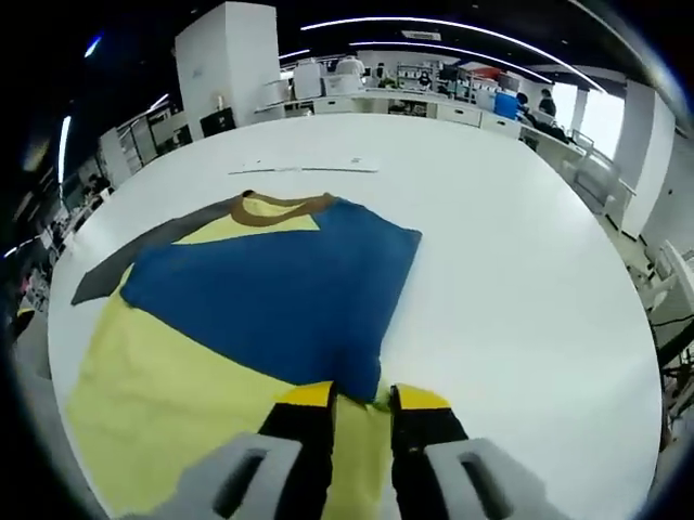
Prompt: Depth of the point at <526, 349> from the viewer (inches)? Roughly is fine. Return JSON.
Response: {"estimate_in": 5}

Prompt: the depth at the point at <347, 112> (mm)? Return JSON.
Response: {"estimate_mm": 1723}

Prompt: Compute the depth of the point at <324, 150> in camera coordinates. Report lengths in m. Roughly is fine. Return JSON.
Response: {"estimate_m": 0.40}

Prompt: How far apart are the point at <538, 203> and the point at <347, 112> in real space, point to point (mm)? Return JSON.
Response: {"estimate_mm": 2079}

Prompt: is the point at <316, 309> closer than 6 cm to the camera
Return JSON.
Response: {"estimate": false}

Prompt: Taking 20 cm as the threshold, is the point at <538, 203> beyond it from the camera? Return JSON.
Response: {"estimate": true}

